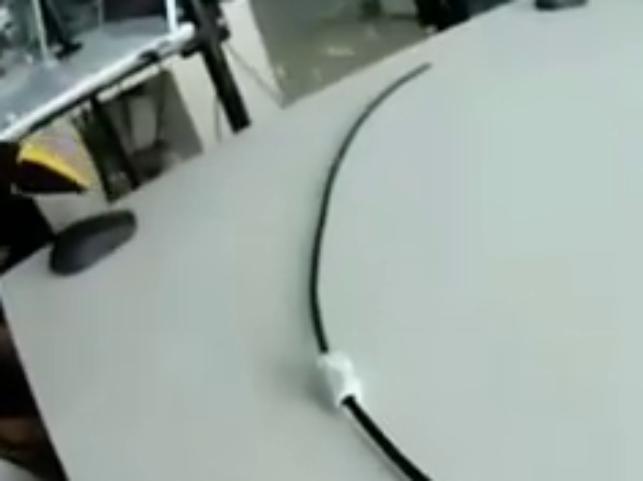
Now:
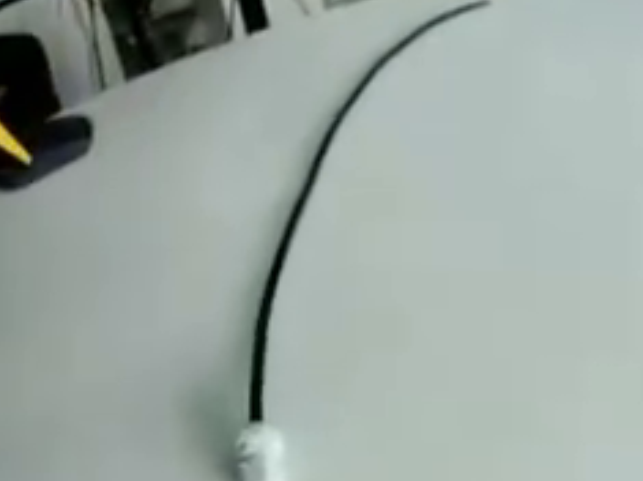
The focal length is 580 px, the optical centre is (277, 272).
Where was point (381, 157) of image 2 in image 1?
[371, 187]
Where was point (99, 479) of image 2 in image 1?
[212, 430]
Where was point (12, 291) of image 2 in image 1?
[98, 335]
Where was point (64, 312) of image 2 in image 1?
[149, 337]
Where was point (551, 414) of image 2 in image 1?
[539, 304]
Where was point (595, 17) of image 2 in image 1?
[519, 53]
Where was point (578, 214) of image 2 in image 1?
[528, 186]
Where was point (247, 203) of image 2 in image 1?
[277, 238]
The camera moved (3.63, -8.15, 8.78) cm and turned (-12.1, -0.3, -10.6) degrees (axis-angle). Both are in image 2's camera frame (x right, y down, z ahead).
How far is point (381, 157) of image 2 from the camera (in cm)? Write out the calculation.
In image 1: (371, 187)
Lens distortion: small
Without the rotation = (371, 187) rotated by (12.1, 0.3, 10.6) degrees = (406, 77)
Disparity in y = 77 - 157 = -80 px
Pixels from centre = 77 - 272 = -195 px
Depth = (focal length · move down - pixels from centre · move ahead) / disparity = (580 · (-8.15) - (-195) · 8.78) / (-80) = (-4727 - (-1712.1)) / (-80) = -3014.9 / (-80) = 37.7 cm
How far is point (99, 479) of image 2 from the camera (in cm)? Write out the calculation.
In image 1: (212, 430)
Lens distortion: too large to triangulate
Depth ≈ 24.5 cm
